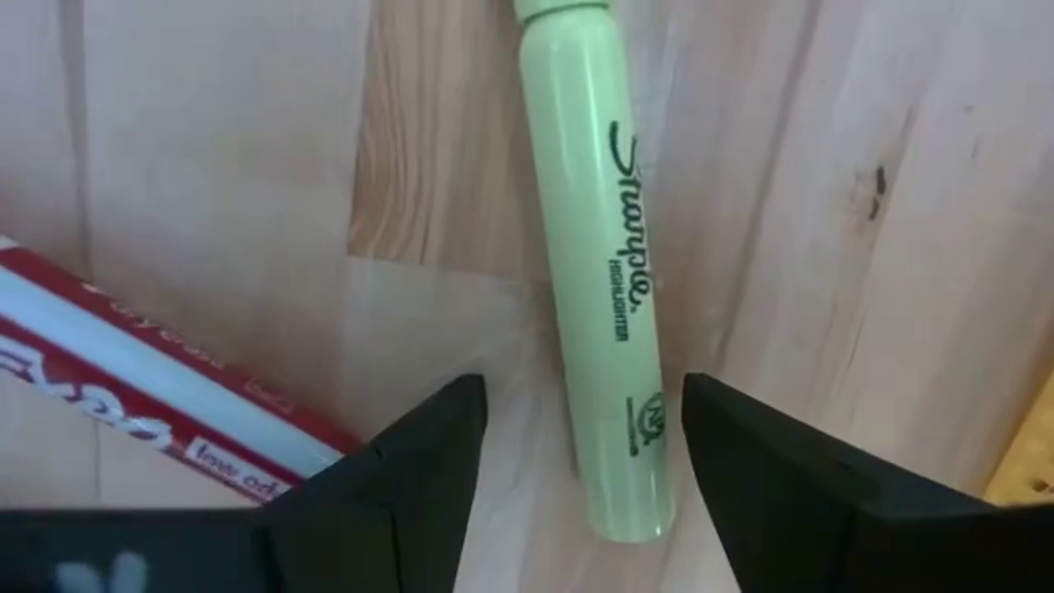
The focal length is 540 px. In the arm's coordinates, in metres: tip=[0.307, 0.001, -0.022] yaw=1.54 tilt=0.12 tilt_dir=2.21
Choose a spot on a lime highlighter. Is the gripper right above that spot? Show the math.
Lime highlighter: pixel (593, 280)
Where the gripper would land: (581, 389)
Gap right in the image ≈ -0.003 m
Gap up in the image ≈ 0.028 m
Image right, in the arm's axes = (cos(yaw), sin(yaw)) = (cos(1.54), sin(1.54)) = (0.031, 1.000)
Image up, in the arm's axes = (-sin(yaw), cos(yaw)) = (-1.000, 0.031)
Move = gap right × image right + gap up × image up = -0.003 × (0.031, 1.000) + 0.028 × (-1.000, 0.031) = (-0.028, -0.002) m
Goal = tip + move = (0.307, 0.001) + (-0.028, -0.002) = (0.279, -0.001) m
Distance to move = √((-0.028)² + (-0.002)²) = 0.028 m
Lined up (within 0.02 m)? 0.028 ≥ 0.02, so no
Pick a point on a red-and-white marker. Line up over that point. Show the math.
Red-and-white marker: pixel (149, 387)
Where the gripper would land: (581, 389)
Gap right in the image ≈ -0.069 m
Gap up in the image ≈ 0.014 m
Image right, in the arm's axes = (cos(yaw), sin(yaw)) = (cos(1.54), sin(1.54)) = (0.031, 1.000)
Image up, in the arm's axes = (-sin(yaw), cos(yaw)) = (-1.000, 0.031)
Move = gap right × image right + gap up × image up = -0.069 × (0.031, 1.000) + 0.014 × (-1.000, 0.031) = (-0.016, -0.069) m
Goal = tip + move = (0.307, 0.001) + (-0.016, -0.069) = (0.291, -0.068) m
Distance to move = √((-0.016)² + (-0.069)²) = 0.071 m
Already lined up (within 0.02 m)? 0.071 ≥ 0.02, so no
